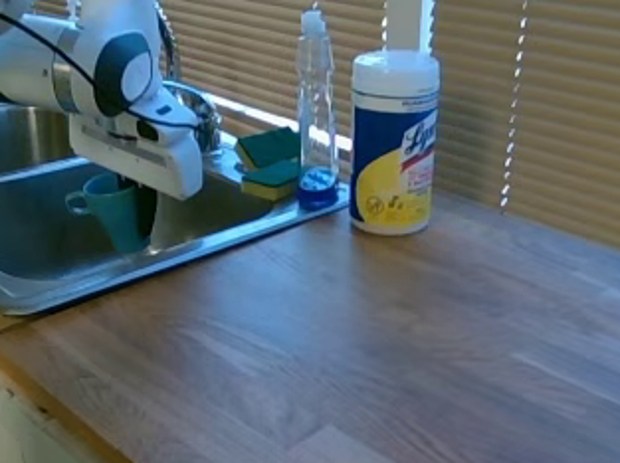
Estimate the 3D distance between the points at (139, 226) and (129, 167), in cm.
9.8
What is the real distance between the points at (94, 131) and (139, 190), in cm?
9.4
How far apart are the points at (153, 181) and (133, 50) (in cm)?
19.9
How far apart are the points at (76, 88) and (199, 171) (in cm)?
19.8
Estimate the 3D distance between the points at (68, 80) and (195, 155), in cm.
19.0
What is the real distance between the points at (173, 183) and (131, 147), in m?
0.074
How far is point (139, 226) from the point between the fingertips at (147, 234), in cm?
2.1
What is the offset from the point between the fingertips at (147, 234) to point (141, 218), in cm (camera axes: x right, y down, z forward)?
-0.1, -1.7, -3.1
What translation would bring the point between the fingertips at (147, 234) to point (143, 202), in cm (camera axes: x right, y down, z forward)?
0.7, -3.5, -5.3
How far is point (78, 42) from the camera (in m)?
0.813
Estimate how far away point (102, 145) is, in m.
1.023
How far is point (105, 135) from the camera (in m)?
1.011
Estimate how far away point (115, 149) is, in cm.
101.1
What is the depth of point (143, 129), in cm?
93.6
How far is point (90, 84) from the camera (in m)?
0.814
